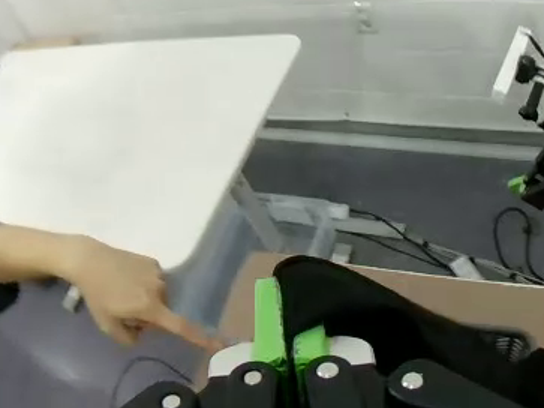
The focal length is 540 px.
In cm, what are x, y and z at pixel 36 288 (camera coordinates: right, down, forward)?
(-103.4, 38.7, 222.3)

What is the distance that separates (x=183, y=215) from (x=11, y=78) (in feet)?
3.154

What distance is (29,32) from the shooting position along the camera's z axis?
2.406 meters

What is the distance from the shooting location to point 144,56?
4.284 ft

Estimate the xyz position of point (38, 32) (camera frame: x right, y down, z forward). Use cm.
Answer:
(-114.6, -80.6, 237.2)

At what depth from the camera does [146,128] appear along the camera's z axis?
1124mm

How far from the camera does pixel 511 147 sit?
178.3cm

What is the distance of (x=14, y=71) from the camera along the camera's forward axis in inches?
60.91

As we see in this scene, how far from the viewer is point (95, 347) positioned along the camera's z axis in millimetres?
1938

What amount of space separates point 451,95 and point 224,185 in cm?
110.7

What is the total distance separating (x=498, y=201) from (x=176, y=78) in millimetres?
1136

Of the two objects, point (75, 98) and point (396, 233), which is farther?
point (396, 233)

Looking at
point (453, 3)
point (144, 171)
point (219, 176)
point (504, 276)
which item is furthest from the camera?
point (504, 276)

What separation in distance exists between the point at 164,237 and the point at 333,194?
1134mm

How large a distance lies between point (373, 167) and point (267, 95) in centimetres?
100.8

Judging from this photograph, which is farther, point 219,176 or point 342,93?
point 342,93

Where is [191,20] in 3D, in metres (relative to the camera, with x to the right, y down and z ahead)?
(-0.307, -0.677, 1.924)

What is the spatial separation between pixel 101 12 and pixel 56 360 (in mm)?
1415

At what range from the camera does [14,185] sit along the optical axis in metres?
1.178

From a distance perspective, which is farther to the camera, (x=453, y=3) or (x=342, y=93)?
(x=342, y=93)

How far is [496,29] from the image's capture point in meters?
1.452

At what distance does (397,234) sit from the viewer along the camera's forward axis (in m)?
1.779

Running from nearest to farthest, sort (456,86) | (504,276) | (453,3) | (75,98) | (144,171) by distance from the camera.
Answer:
(144,171) < (75,98) < (453,3) < (504,276) < (456,86)
